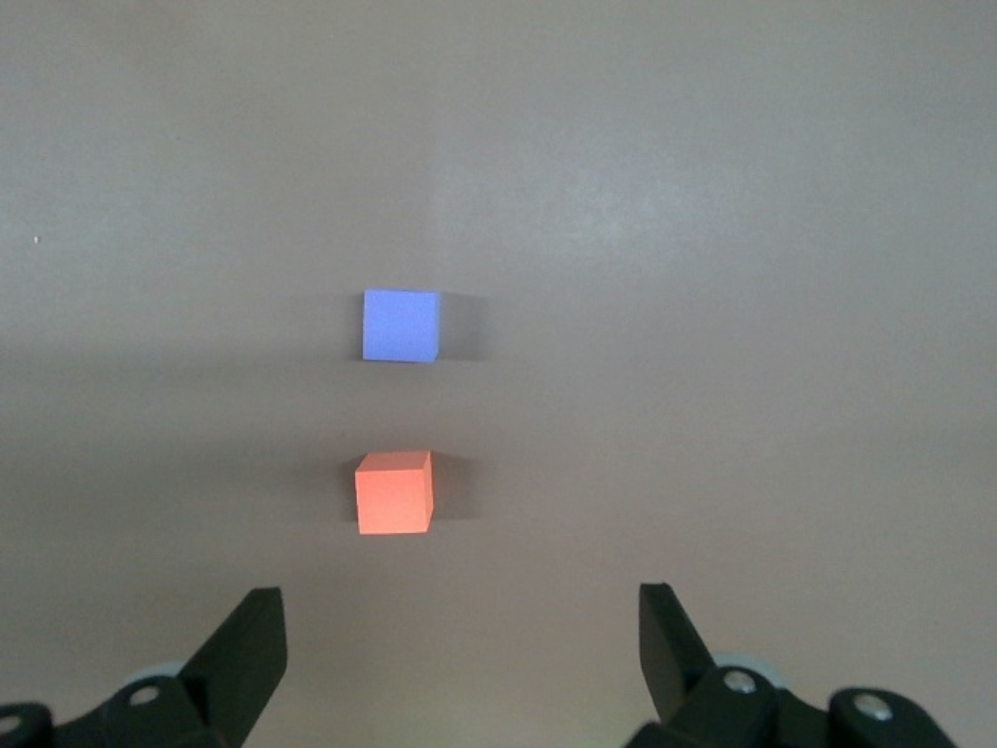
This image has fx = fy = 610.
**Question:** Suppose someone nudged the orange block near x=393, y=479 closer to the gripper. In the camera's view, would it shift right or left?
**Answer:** right

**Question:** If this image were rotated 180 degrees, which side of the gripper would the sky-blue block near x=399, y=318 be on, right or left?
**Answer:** right

